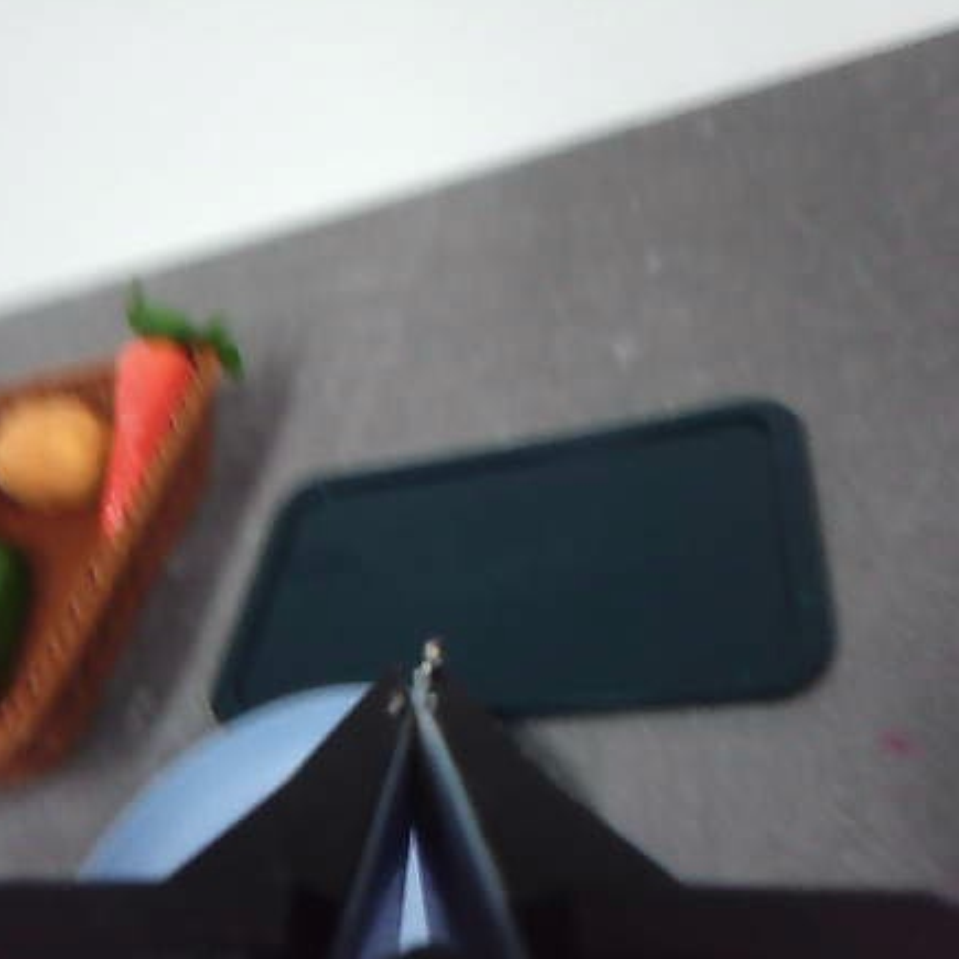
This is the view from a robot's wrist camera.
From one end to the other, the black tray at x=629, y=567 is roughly 26 cm.
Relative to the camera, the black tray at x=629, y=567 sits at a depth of 43 cm.
